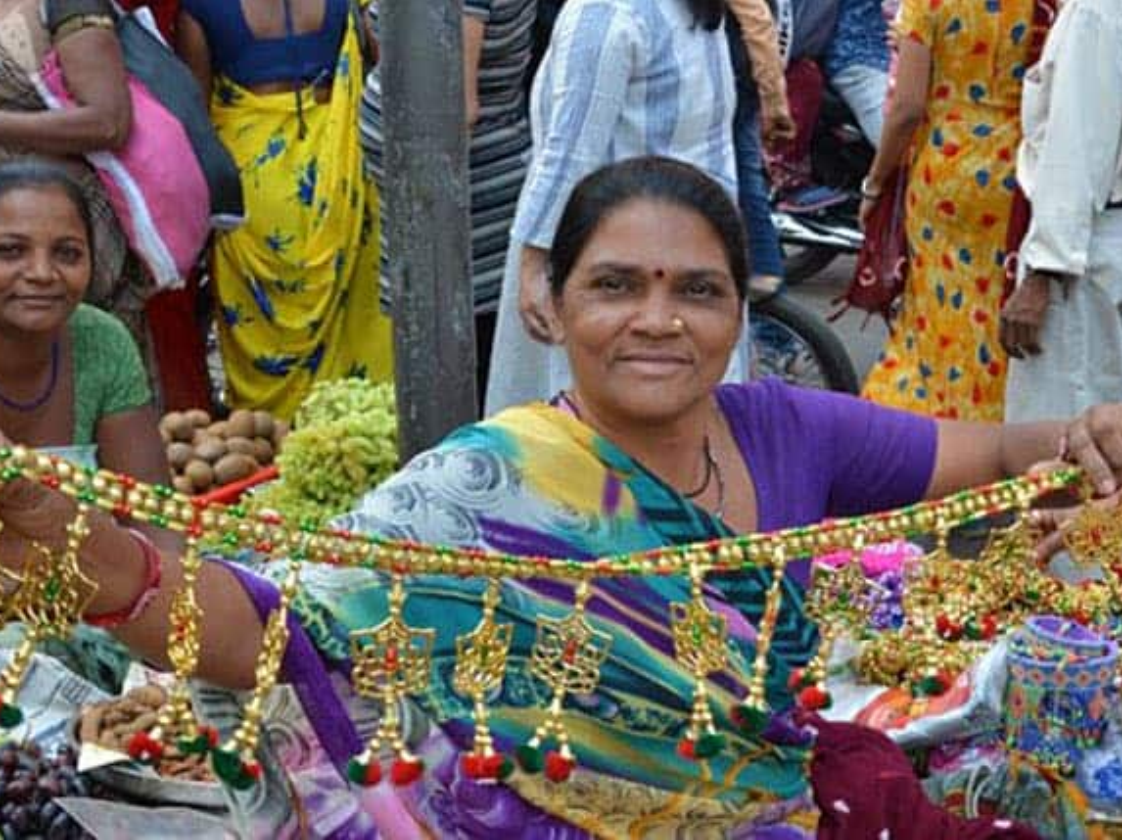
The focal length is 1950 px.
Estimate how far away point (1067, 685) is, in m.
2.80
